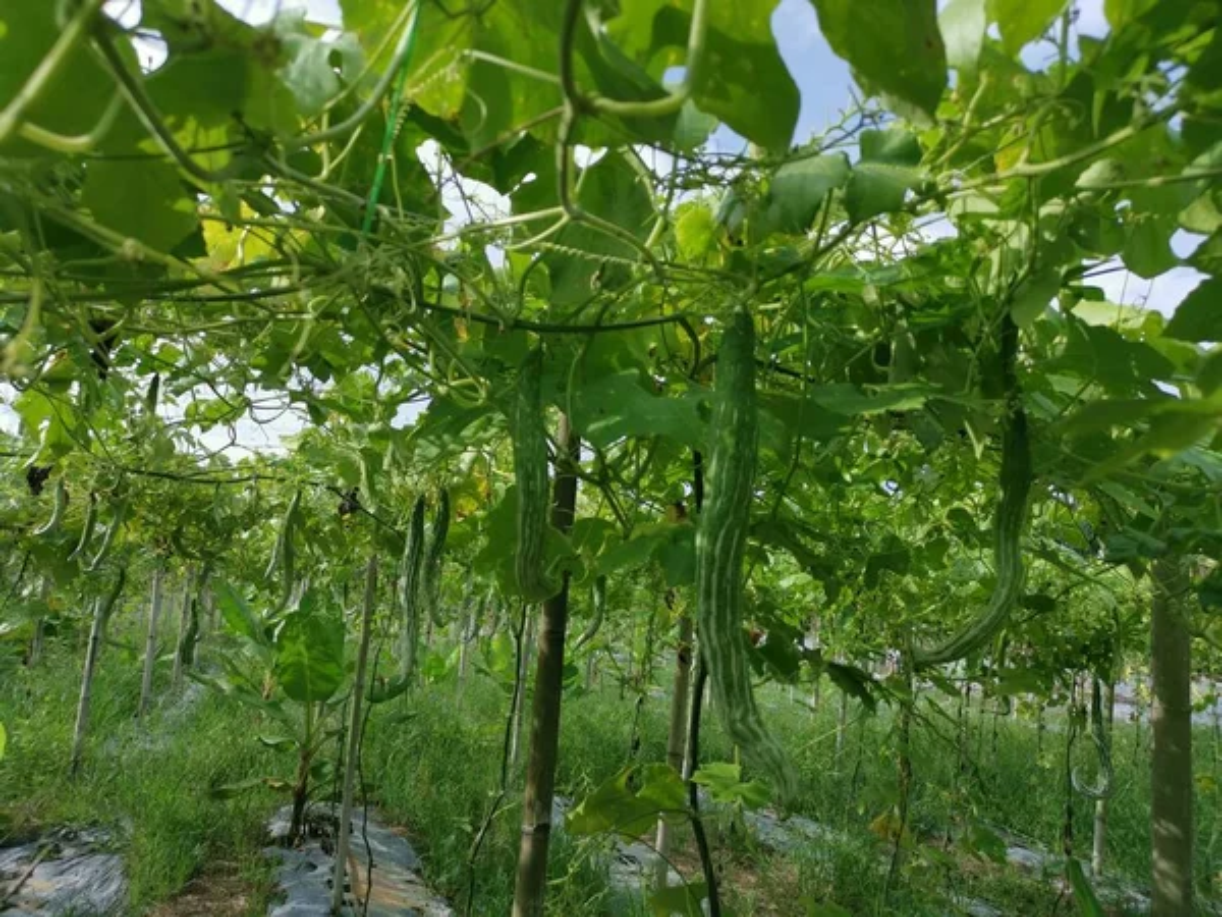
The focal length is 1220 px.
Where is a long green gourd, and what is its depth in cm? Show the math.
Position in the image: (730, 553)
Edge pixels: (734, 316), (783, 797)
Size in the image = √((783 − 734)² + (797 − 316)²) = 483 px
Actual size ≈ 47.0 cm
Distance from the camera = focal length × actual size / size in the image = 1220 × 47.0 / 483 = 118.7 cm
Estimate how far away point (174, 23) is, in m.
0.950
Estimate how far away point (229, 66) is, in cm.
98.6
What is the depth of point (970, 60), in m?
1.173
